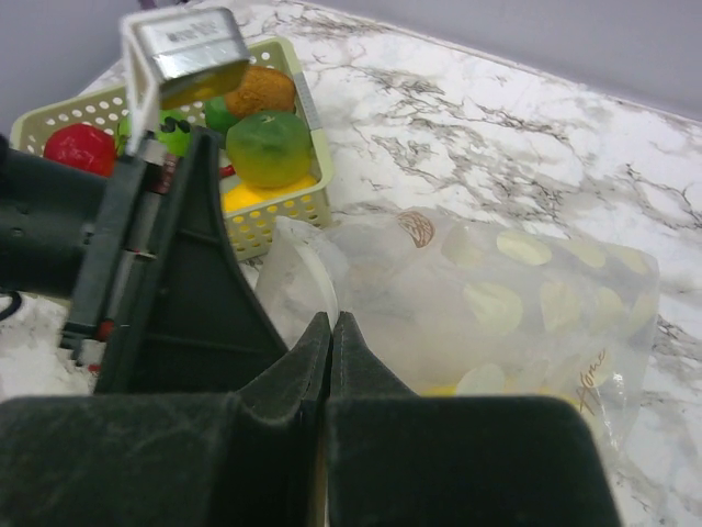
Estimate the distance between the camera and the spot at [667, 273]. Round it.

14 in

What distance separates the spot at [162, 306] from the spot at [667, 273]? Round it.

16 in

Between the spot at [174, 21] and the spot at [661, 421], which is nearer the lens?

the spot at [174, 21]

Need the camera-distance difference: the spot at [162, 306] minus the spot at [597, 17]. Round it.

-10 in

